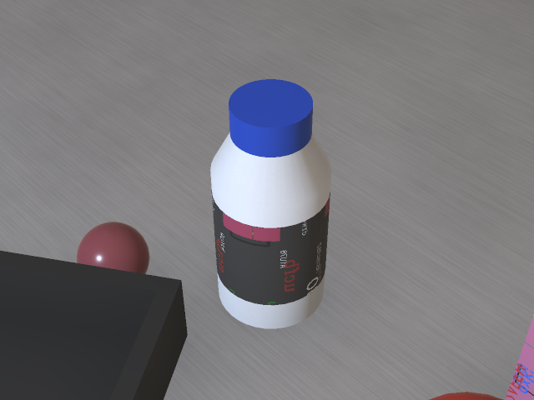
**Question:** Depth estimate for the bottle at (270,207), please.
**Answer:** Approx. 28.5 centimeters

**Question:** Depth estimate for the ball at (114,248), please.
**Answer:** Approx. 32.6 centimeters

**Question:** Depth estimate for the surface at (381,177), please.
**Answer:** Approx. 40.3 centimeters

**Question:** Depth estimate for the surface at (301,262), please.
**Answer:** Approx. 30.9 centimeters

